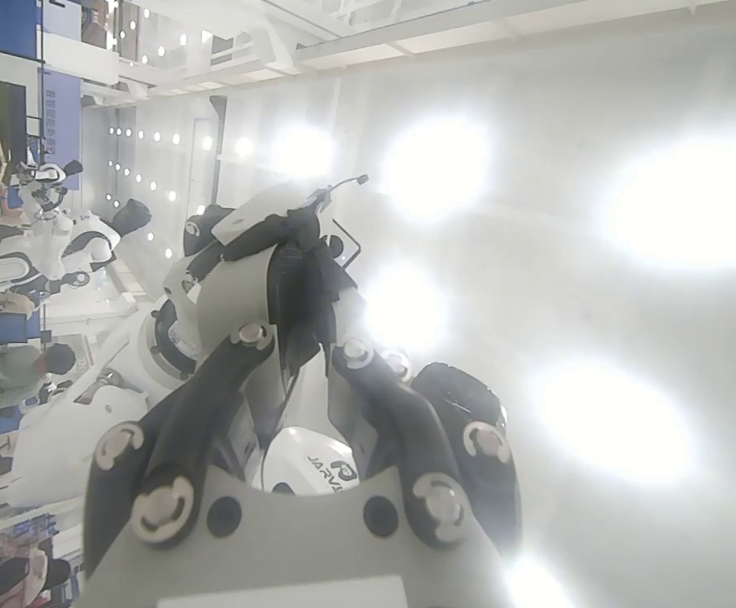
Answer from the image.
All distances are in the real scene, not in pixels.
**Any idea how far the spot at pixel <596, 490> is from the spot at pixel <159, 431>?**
About 15.7 feet.

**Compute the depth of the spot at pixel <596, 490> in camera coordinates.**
About 13.3 feet.

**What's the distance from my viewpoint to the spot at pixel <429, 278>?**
About 15.3 feet.

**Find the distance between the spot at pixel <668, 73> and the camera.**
About 11.3 feet.

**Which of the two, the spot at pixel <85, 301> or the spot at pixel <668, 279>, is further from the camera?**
The spot at pixel <85, 301>.

